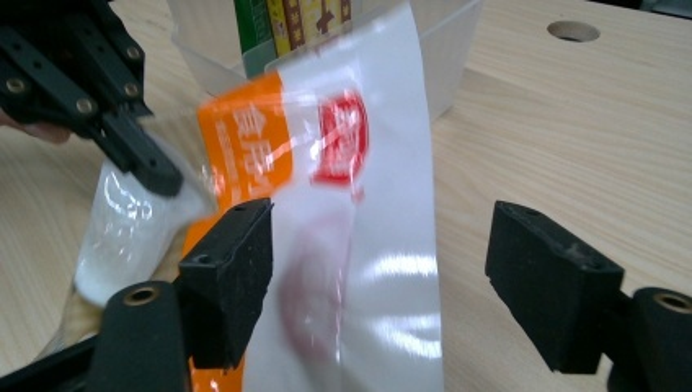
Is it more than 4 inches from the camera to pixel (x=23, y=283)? yes
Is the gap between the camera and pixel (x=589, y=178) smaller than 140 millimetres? no
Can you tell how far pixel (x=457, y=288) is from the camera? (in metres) 0.191 metres
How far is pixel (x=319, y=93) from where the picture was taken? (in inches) 5.7 inches
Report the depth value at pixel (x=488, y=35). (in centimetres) 37.1 centimetres
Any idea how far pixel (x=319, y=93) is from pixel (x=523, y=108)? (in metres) 0.214 metres
